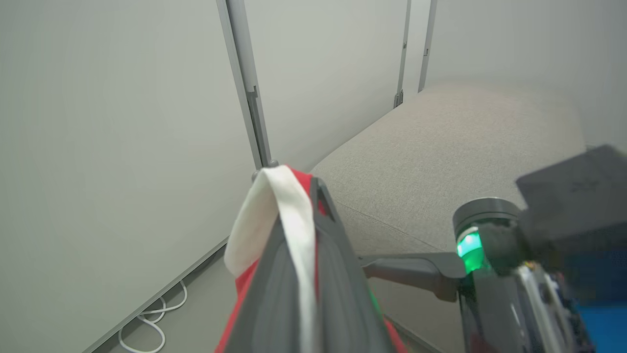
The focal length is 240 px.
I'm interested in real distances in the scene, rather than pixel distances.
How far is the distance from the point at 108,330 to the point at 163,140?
0.479 metres

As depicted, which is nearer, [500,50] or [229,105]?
[229,105]

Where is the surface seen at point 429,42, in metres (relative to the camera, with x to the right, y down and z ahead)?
(0.615, -0.668, 1.253)

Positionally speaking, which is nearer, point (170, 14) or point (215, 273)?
point (170, 14)

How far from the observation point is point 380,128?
2.340 feet

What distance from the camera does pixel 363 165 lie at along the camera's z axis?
1.808ft

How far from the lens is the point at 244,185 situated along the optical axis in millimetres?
762

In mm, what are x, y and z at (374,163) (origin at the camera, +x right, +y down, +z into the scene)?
(141, -13, 549)

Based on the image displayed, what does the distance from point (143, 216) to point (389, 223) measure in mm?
542

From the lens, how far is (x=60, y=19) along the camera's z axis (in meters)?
0.355

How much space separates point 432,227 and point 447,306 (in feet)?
0.409

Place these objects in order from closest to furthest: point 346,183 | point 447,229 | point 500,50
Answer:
point 447,229 → point 346,183 → point 500,50

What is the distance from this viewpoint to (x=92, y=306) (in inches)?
19.85

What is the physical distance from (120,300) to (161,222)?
0.205 m

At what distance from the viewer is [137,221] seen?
53.7 centimetres

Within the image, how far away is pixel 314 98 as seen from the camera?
901 mm

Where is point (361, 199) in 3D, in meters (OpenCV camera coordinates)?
(0.095, 0.062, 0.474)

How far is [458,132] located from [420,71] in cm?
90.9

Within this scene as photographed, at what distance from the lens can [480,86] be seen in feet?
3.196

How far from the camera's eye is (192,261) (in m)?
0.688

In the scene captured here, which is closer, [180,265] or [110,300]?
[110,300]

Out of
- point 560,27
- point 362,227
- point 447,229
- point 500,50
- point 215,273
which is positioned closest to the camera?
point 447,229

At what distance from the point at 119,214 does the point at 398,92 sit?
4.852ft
